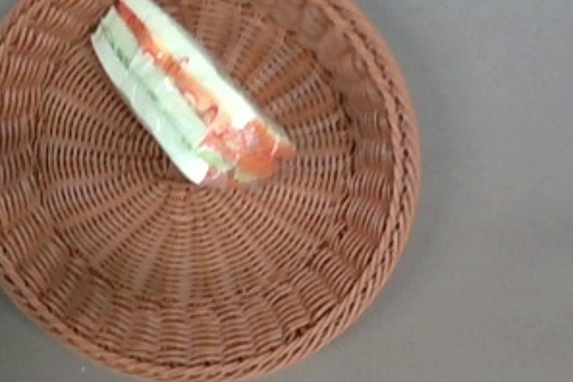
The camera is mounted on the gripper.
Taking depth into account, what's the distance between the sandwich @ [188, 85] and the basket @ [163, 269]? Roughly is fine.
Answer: ~170 mm
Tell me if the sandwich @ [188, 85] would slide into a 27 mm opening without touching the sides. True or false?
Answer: False.
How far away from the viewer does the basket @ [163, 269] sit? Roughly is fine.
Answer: That's 535 mm.
